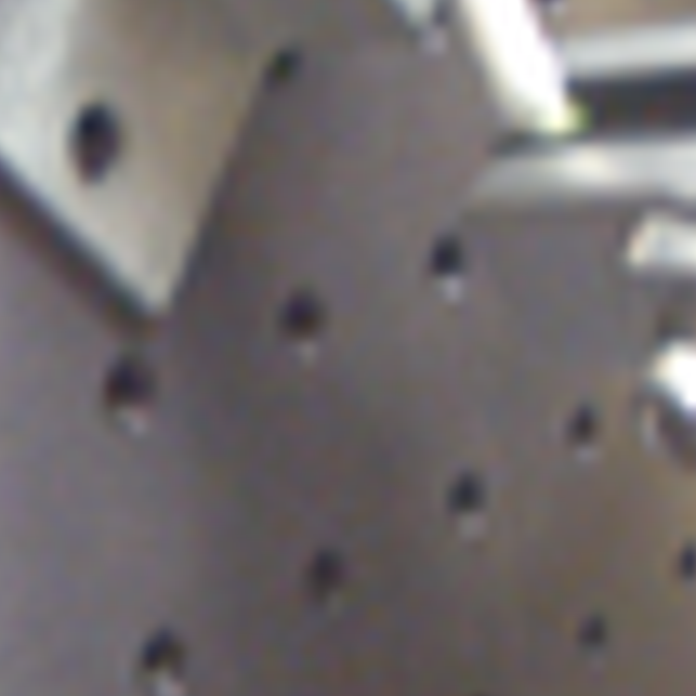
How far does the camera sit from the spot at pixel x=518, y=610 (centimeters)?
20.1cm
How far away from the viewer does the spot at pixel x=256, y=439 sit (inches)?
6.6in
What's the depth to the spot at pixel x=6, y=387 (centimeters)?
14.4cm
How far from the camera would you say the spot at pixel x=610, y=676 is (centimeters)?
21.7cm
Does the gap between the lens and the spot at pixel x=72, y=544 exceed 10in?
no
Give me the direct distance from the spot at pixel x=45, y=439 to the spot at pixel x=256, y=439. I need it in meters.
0.029m
